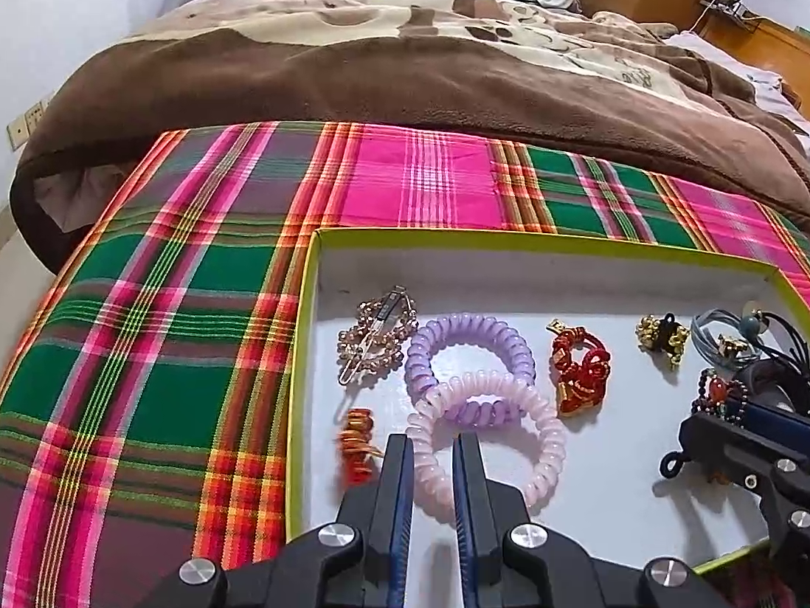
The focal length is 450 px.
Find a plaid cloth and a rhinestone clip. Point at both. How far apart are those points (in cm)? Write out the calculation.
Plaid cloth: at (147, 330), depth ≈ 17.2 cm
Rhinestone clip: at (376, 330), depth ≈ 18.7 cm
Gap in the image plane ≈ 10.3 cm
Depth gap = 18.7 - 17.2 = 1.5 cm
Total distance = √(gap in the image plane² + depth gap²) = √(10.3² + 1.5²) = 10.4 cm
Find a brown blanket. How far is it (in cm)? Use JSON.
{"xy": [406, 72], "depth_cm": 60.0}
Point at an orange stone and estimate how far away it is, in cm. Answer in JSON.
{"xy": [715, 393], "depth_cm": 15.8}
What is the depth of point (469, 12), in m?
1.06
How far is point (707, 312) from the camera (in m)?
0.23
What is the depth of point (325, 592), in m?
0.07
